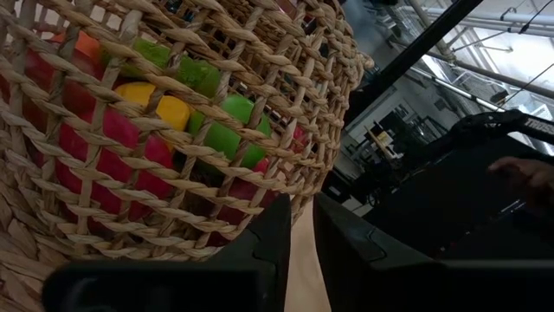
How far ahead of your fingertips is the wicker basket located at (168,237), counting only the way the gripper faces? A rough figure will do.

1 cm

For alignment with the wicker basket, how should the TCP move sideways and vertically in the tool frame? A rough figure will do.

6 cm to the left, 2 cm down

